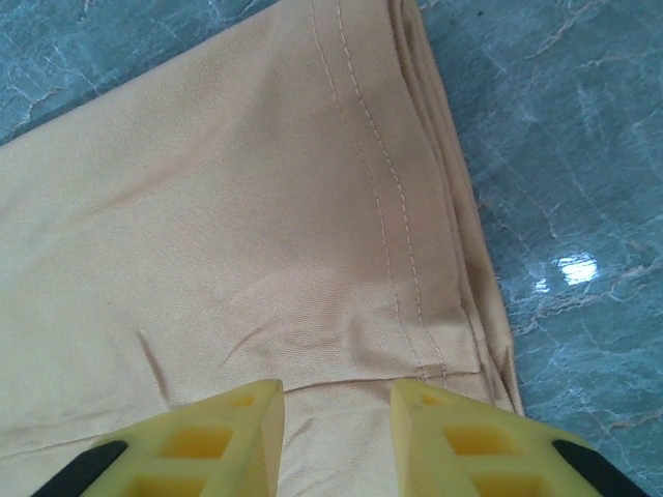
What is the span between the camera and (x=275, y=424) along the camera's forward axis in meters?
0.082

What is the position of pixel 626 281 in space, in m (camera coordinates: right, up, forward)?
(0.080, -0.010, 0.110)

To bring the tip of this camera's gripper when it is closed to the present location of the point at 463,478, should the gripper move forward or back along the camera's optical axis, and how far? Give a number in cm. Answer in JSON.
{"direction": "back", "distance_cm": 3.9}

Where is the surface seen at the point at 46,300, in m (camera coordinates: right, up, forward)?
(-0.114, -0.022, 0.158)

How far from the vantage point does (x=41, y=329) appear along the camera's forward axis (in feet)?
0.539

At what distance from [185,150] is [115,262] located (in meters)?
0.053

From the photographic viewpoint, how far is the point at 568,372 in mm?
123

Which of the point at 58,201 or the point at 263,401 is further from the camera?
the point at 58,201

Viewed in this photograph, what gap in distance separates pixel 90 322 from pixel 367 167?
4.92 inches

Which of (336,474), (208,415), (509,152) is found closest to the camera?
(208,415)

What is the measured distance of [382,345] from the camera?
0.133 metres

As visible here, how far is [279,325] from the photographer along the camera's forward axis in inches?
5.47

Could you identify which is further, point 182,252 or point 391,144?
point 182,252

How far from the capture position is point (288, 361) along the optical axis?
144mm

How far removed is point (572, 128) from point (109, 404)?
19.7 cm

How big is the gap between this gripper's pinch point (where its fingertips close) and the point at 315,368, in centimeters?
5.0

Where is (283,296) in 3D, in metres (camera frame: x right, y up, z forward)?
(-0.017, -0.017, 0.135)

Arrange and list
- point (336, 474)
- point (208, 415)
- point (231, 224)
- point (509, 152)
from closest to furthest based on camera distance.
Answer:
point (208, 415)
point (509, 152)
point (231, 224)
point (336, 474)

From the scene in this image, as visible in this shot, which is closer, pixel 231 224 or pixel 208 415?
pixel 208 415

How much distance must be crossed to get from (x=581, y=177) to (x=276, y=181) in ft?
0.272

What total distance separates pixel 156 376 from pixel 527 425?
0.140m

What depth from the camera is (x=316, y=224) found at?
0.123 meters

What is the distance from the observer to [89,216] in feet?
0.458

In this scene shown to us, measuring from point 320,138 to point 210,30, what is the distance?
4.2 centimetres

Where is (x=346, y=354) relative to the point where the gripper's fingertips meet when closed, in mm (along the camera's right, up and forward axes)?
(3, -2, 44)

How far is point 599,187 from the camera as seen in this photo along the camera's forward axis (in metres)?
0.103

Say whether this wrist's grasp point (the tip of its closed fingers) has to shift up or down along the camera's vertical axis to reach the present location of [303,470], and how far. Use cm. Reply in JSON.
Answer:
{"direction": "down", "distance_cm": 5.5}
